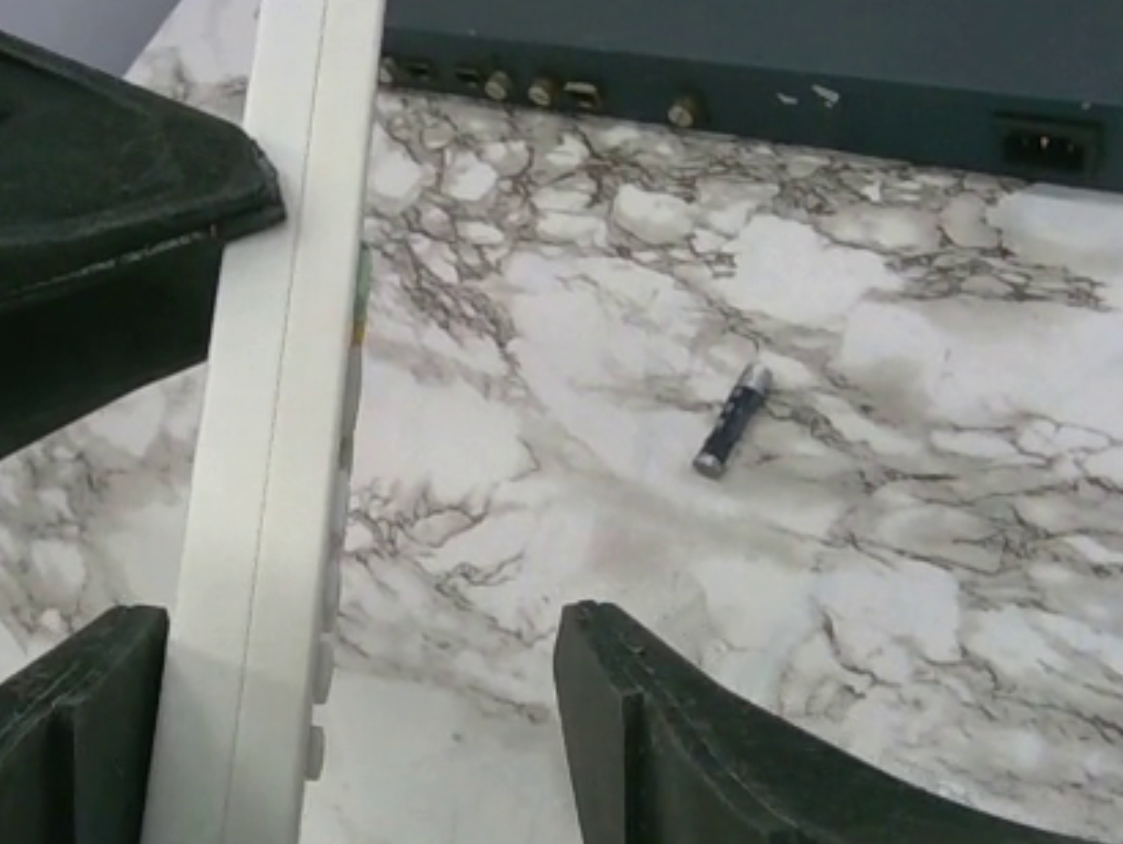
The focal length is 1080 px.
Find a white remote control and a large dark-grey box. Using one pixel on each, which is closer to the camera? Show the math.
White remote control: pixel (239, 752), depth ~ 12.9 cm
Large dark-grey box: pixel (1042, 4), depth ~ 34.3 cm
Depths: 12.9 < 34.3
Closer to the camera: white remote control
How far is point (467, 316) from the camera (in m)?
0.46
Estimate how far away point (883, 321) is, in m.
0.37
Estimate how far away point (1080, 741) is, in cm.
29.2
